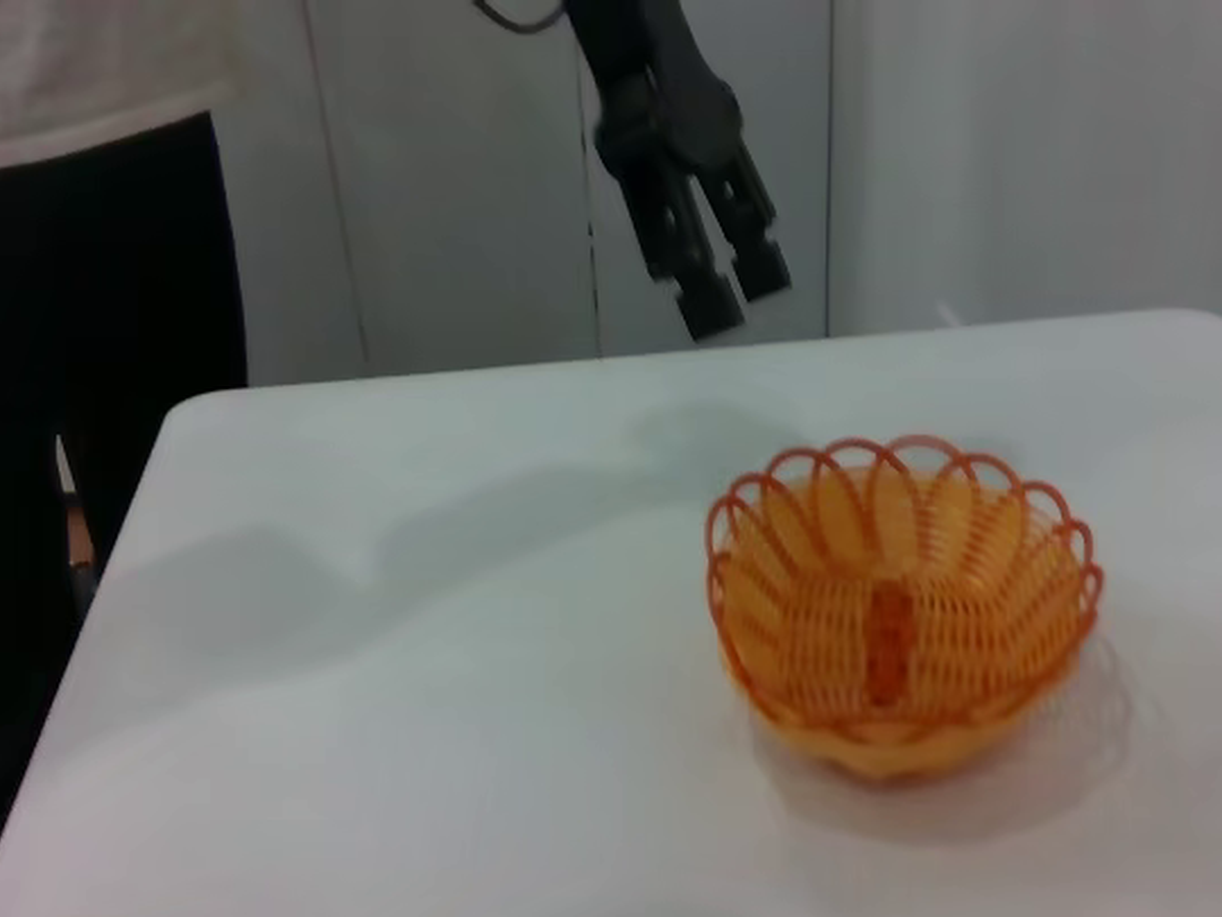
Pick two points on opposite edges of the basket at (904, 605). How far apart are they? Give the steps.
True size: about 13.9 cm
Edges: (714, 615), (1096, 601)
Apparent size = sqrt((1096 - 714)^2 + (615 - 601)^2) = 382 px
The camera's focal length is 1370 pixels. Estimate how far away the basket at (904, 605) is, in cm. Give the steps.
Distance = focal length * true size / apparent size = 1370 * 13.9 / 382 = 49.9 cm
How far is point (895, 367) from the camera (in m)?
0.772
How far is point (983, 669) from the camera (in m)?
0.501
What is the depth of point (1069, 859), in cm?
43.5
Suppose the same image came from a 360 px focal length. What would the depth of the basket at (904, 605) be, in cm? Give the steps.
Distance = focal length * true size / apparent size = 360 * 13.9 / 382 = 13.1 cm
